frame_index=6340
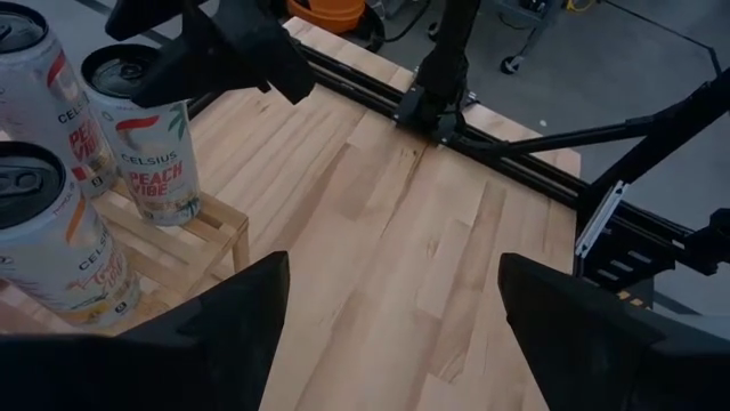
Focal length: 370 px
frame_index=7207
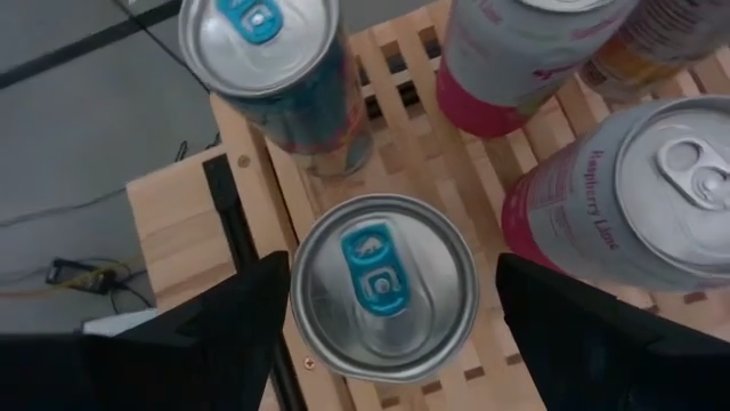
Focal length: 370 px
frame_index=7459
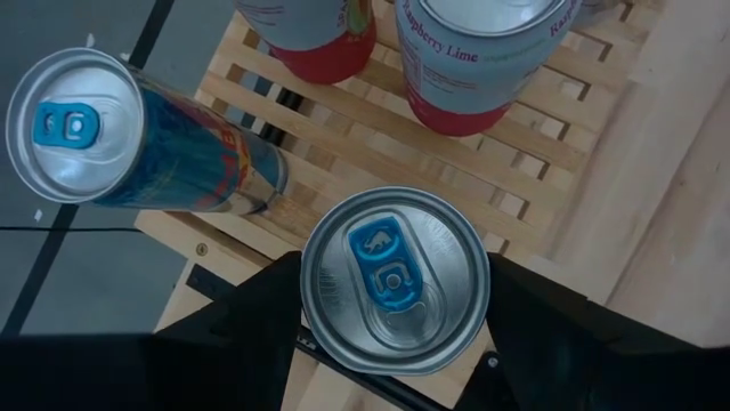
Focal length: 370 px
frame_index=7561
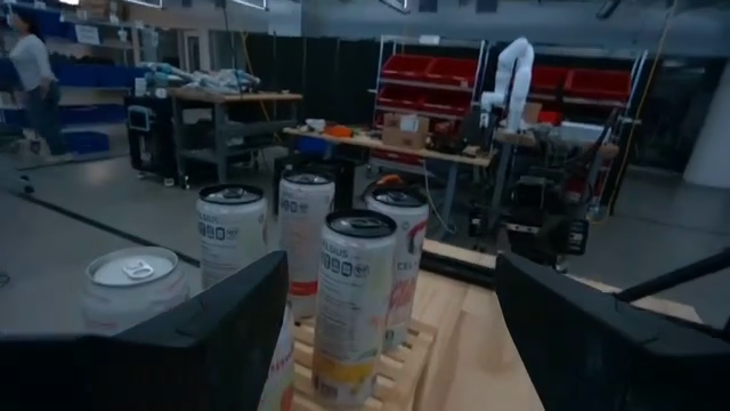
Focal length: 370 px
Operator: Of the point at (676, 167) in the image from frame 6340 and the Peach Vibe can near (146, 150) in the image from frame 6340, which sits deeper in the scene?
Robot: The point at (676, 167) in the image from frame 6340
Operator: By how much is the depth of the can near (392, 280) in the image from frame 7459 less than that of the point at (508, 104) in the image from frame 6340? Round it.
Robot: 228 cm
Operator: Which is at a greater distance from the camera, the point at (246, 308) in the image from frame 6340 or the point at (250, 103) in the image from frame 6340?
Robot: The point at (250, 103) in the image from frame 6340
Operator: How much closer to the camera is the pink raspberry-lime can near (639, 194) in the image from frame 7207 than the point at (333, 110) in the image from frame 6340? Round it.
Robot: 64 cm
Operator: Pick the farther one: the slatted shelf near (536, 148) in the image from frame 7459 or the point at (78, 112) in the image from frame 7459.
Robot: The slatted shelf near (536, 148) in the image from frame 7459
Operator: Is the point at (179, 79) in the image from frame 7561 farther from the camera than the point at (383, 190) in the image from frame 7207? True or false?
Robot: True
